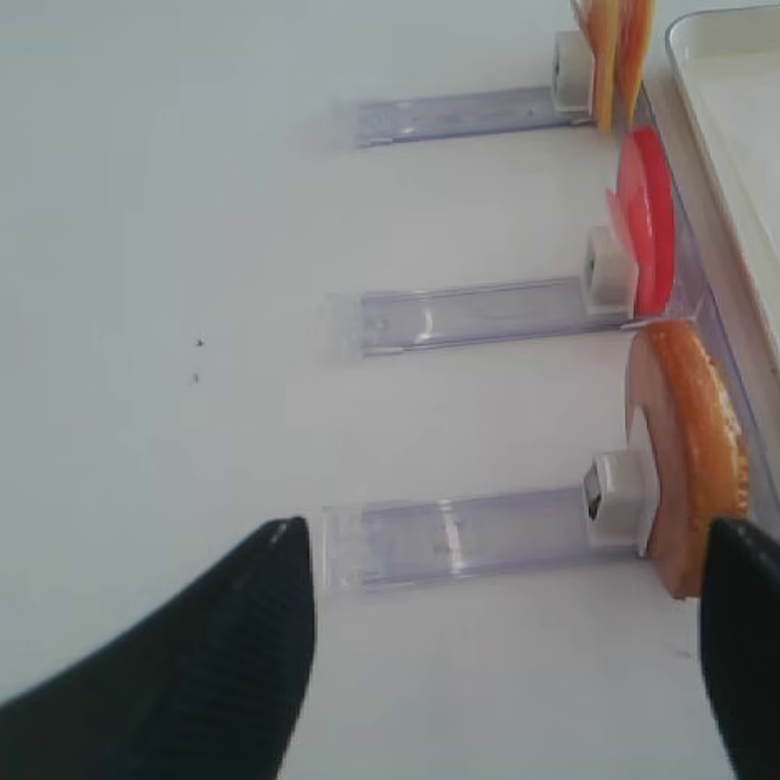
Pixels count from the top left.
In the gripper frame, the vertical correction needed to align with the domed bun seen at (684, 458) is 1.9 in down.
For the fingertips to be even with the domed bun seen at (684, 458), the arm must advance 4.7 in.
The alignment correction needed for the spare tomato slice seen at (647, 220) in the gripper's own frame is 2.4 in to the right and 0.1 in up.
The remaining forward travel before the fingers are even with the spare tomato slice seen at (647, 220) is 9.0 in.
